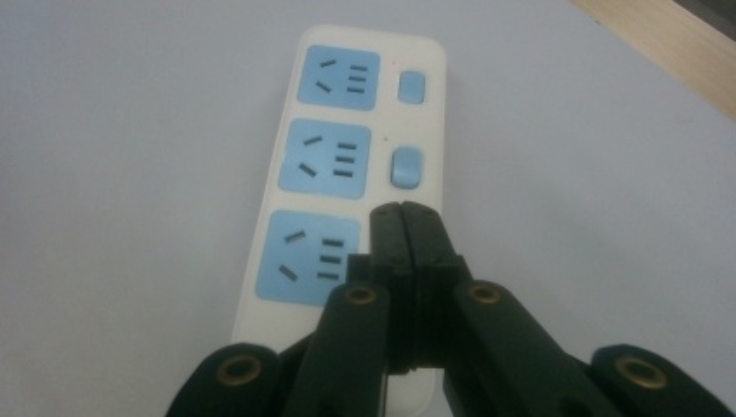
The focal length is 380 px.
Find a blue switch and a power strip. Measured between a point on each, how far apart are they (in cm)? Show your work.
Blue switch: at (403, 169), depth ≈ 15.6 cm
Power strip: at (337, 113), depth ≈ 16.5 cm
Difference in the image plane ≈ 3.8 cm
Depth difference = 16.5 − 15.6 = 0.9 cm
Distance = √(difference in the image plane² + depth difference²) = √(3.8² + 0.9²) = 3.9 cm
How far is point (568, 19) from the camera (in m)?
0.241
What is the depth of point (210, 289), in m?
0.162
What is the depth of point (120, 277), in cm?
16.1
